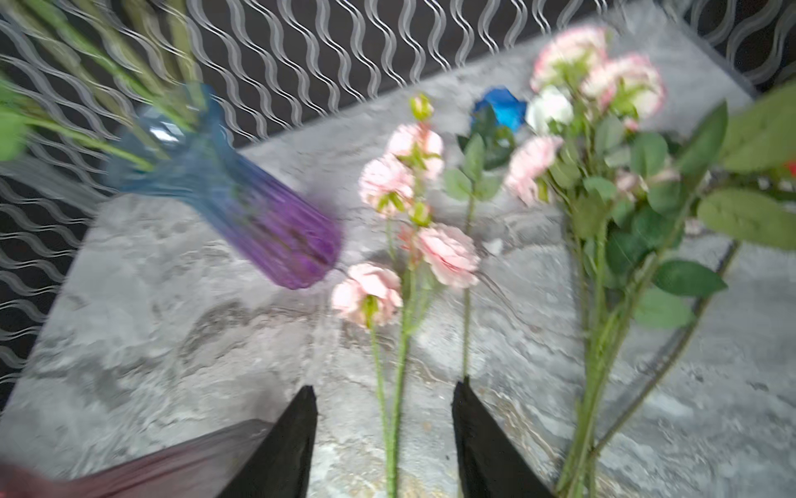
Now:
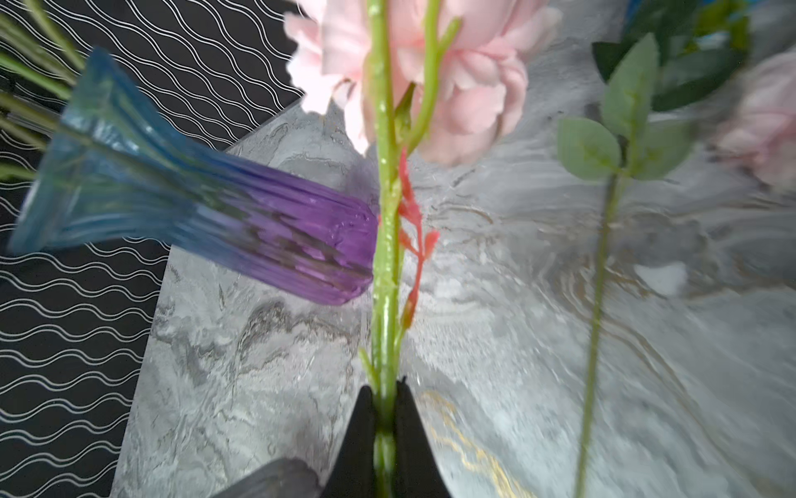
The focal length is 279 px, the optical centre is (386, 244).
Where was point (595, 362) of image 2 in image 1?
[468, 293]
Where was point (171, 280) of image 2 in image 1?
[67, 308]
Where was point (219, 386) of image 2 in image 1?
[152, 398]
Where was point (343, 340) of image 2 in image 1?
[304, 319]
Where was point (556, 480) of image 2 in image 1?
[453, 360]
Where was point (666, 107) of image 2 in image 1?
[488, 168]
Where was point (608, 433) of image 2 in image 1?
[476, 326]
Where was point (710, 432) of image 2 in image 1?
[515, 311]
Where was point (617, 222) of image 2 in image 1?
[474, 222]
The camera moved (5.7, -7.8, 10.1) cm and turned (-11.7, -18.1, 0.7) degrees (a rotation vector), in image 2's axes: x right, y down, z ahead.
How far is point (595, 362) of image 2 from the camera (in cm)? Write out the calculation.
Same point in image 1: (468, 293)
Lens distortion: small
Corrected for the turn = (468, 293) rotated by (11.7, 18.1, -0.7) degrees = (576, 237)
Shift in y = 237 - 362 = -125 px
Pixels from centre = 237 - 244 = -7 px
Depth = (focal length × move down - pixels from centre × move ahead) / shift = (279 × (-7.8) - (-7) × 10.1) / (-125) = (-2176.2 - (-70.7)) / (-125) = -2105.5 / (-125) = 16.8 cm
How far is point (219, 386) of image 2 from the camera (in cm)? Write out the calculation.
Same point in image 1: (152, 398)
Lens distortion: small, but non-square pixels can throw off triangulation
Estimated depth ≈ 39.6 cm
